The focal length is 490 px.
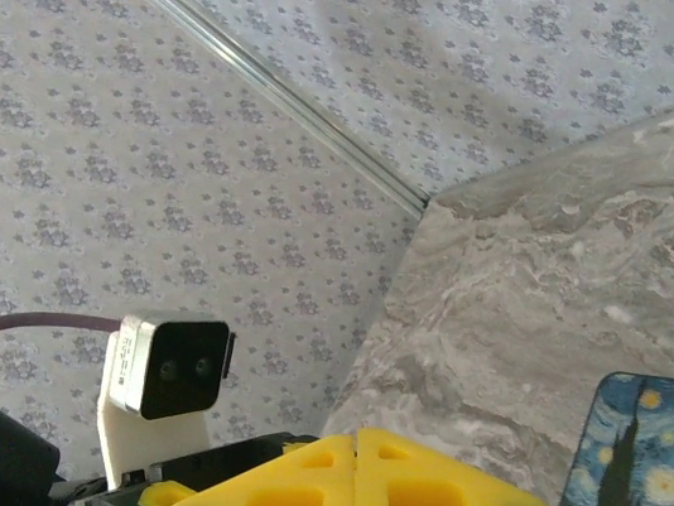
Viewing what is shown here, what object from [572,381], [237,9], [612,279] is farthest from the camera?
[237,9]

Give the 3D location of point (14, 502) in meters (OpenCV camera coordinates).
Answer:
(-0.141, 0.109, 0.213)

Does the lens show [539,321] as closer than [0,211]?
Yes

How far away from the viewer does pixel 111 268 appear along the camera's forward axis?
736mm

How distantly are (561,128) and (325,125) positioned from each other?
41.0 cm

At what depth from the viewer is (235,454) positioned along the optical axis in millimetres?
222

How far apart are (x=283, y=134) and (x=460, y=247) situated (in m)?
0.378

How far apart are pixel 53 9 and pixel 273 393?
2.225 feet

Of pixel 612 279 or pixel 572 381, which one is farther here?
pixel 612 279

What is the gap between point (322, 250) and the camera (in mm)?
901

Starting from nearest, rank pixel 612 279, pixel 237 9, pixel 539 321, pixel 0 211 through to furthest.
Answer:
1. pixel 612 279
2. pixel 539 321
3. pixel 0 211
4. pixel 237 9

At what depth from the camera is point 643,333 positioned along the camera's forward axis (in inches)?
16.80

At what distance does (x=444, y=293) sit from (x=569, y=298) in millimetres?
219

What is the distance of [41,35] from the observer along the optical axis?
736 millimetres

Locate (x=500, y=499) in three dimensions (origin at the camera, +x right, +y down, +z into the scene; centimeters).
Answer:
(2.2, 3.3, 6.4)

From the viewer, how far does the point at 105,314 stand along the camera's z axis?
2.370 feet

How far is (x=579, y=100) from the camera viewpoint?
0.629 m

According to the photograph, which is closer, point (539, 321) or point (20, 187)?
point (539, 321)

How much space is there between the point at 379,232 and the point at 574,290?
482 millimetres

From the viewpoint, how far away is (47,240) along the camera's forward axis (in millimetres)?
703

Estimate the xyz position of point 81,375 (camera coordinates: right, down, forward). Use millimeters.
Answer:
(-362, 174, 698)

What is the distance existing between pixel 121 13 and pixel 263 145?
29.5 cm

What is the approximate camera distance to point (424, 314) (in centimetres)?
72.7
